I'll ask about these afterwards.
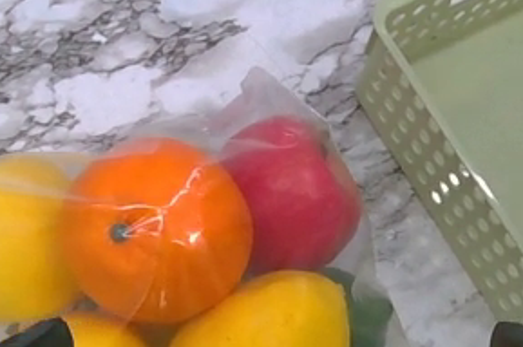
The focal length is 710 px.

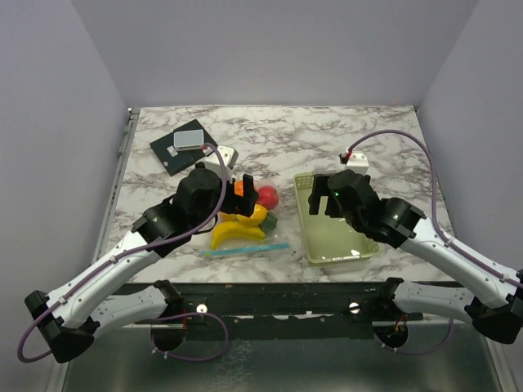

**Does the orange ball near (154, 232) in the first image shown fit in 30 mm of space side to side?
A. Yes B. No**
B

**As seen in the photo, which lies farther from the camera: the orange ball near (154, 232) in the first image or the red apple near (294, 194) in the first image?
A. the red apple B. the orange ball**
A

